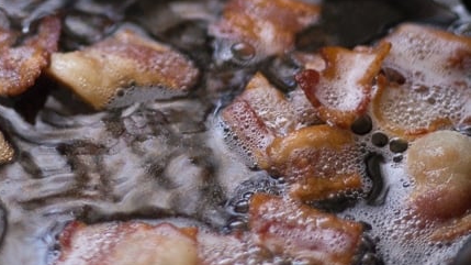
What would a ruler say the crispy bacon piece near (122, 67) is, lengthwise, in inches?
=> ~1.4 inches
